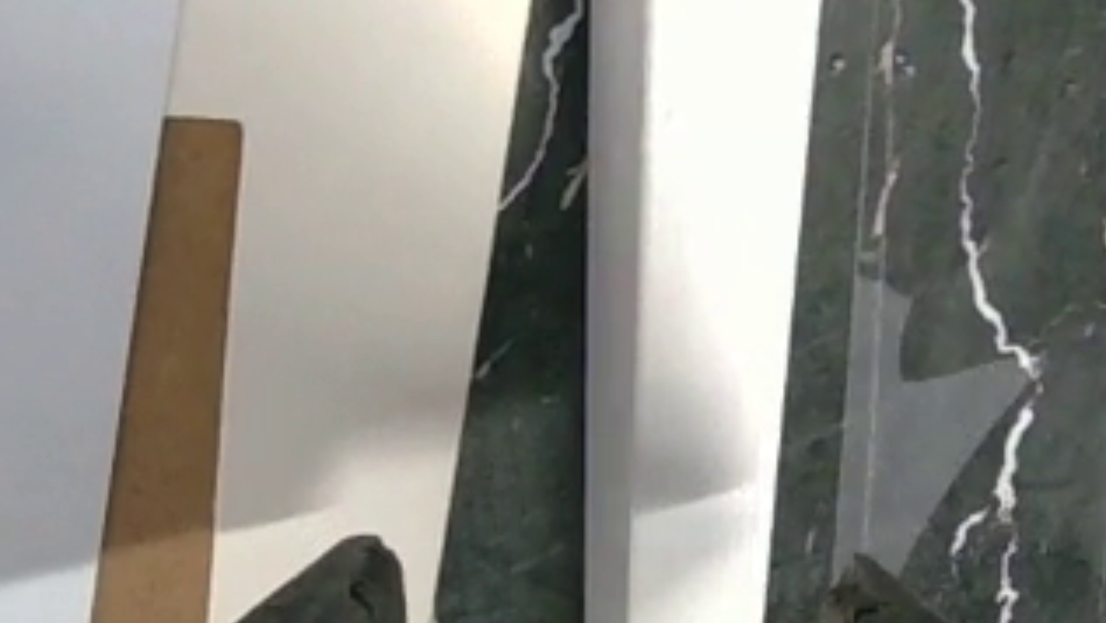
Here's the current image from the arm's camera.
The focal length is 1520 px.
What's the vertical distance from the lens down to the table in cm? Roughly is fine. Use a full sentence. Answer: The camera is 13 cm above the table.
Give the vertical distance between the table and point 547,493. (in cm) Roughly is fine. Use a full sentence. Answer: Point 547,493 is 0 cm above the table.
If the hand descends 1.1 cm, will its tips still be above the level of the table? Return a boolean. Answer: true
